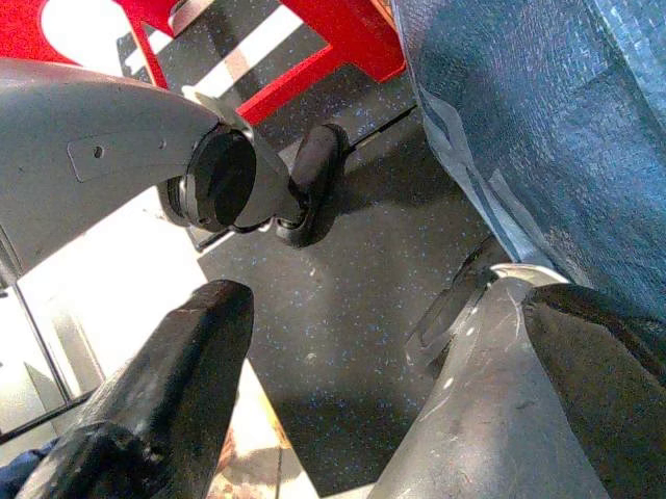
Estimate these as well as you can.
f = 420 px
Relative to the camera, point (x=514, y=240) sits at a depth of 29.4 centimeters.
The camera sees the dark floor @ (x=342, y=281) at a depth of 67.5 centimeters.
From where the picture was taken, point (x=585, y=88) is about 12.4 centimeters away.
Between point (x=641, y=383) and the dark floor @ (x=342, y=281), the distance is 61.1 centimeters.
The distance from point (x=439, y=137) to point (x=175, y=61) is 63.6 centimeters.
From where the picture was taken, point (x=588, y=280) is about 19.6 centimeters away.
